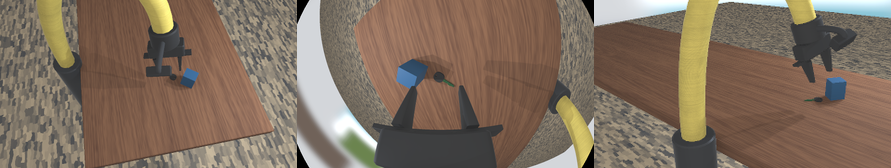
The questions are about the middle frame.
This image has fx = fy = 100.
The distance between the lens and the key located at (x=441, y=79) is 20.8 cm.
Between the spot at (x=470, y=29) and the block located at (x=411, y=73), the distance is 12.8 cm.
Comparing the spot at (x=388, y=90) and the block located at (x=411, y=73), the more distant object is the spot at (x=388, y=90).
The depth of the spot at (x=375, y=42) minus the depth of the spot at (x=531, y=23) comes out to 9.4 cm.
The distance between the lens and the spot at (x=445, y=66) is 19.6 cm.
Measured from the camera, the spot at (x=470, y=29) is 15.1 cm away.
The spot at (x=431, y=28) appears at a camera distance of 16.5 cm.
